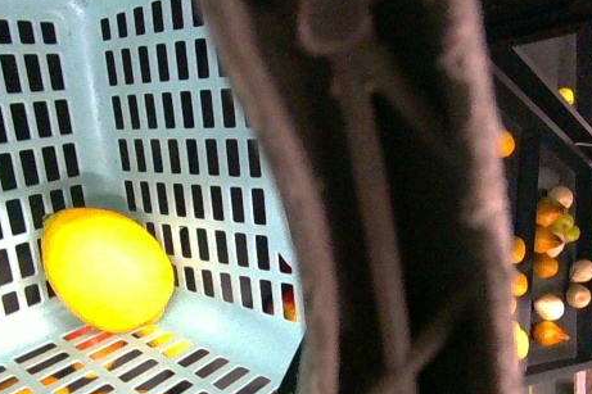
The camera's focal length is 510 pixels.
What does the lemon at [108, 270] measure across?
3.4 inches
